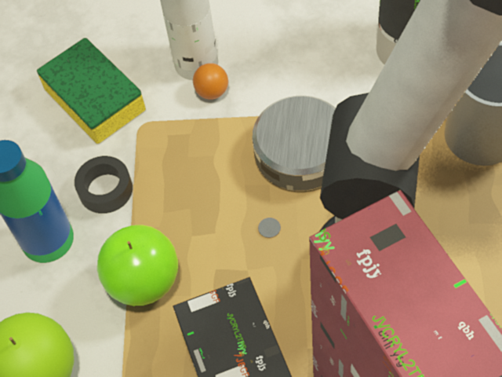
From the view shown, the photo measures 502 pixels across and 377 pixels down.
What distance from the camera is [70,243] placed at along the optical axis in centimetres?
82.0

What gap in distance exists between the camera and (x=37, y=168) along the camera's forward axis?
2.428 feet

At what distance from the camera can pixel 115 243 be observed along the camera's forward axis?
2.466 feet

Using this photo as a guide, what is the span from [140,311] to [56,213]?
0.107 meters

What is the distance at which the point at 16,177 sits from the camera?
71.8cm

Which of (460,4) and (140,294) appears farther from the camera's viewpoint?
(140,294)

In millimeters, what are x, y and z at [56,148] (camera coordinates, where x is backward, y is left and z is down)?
(-876, 183, -37)

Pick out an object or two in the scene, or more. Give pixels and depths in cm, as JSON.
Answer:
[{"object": "coin", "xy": [269, 228], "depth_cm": 81.4}, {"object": "mug", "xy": [478, 117], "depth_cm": 77.6}]

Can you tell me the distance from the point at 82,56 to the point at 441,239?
1.233 feet

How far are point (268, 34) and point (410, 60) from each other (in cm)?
42.2

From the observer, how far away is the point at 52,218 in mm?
770

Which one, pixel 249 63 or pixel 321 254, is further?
pixel 249 63

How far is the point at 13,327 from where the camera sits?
71.4 cm

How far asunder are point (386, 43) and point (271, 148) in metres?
0.158

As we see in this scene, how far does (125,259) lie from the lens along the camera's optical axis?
2.435 ft

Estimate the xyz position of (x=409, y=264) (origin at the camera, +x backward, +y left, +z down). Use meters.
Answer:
(-0.472, -0.080, 0.038)

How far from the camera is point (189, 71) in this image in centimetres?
89.5

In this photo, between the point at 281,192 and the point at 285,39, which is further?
the point at 285,39
